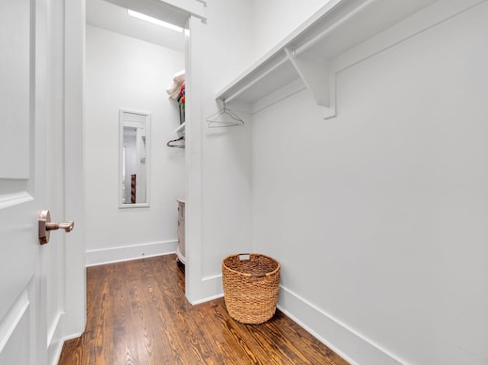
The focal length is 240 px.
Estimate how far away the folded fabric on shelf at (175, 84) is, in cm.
282.2
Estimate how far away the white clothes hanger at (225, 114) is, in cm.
189.3
